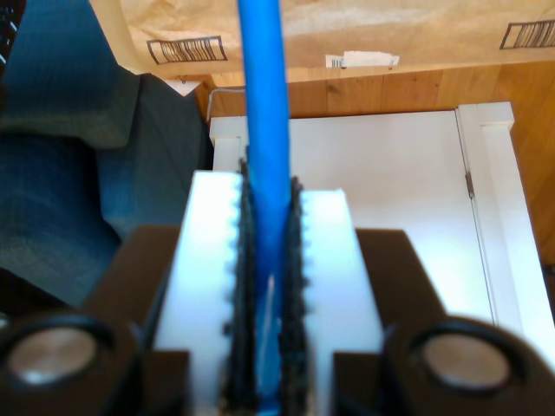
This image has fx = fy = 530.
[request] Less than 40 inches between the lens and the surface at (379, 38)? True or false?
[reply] true
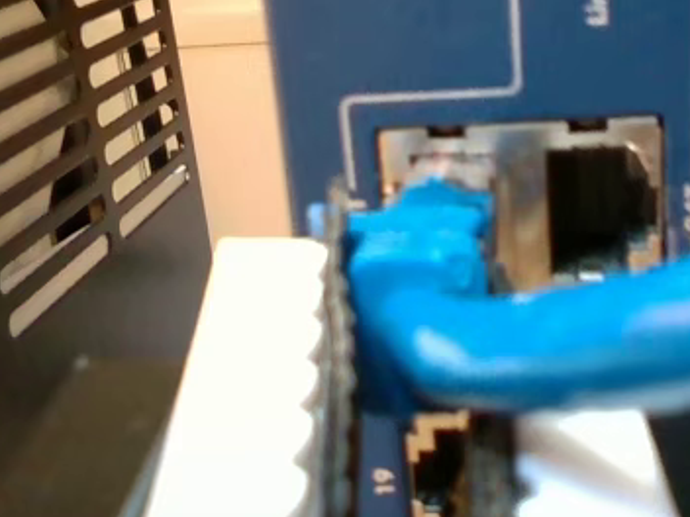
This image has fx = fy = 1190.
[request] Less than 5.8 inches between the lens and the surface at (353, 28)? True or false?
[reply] true
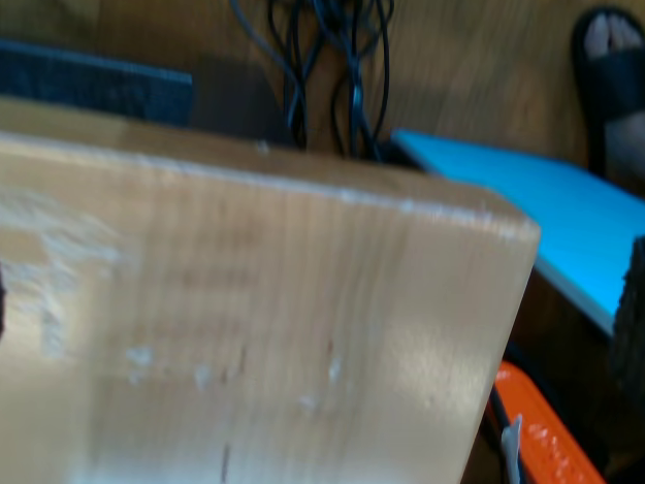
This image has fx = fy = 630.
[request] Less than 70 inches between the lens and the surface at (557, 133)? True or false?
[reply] true
